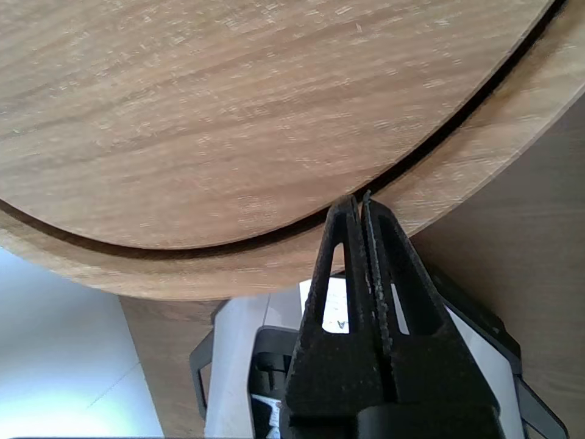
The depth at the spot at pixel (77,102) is 161 mm.
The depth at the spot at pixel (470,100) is 108 mm.
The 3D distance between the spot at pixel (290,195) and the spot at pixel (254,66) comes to 47 mm.
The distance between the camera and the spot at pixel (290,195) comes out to 147 mm.
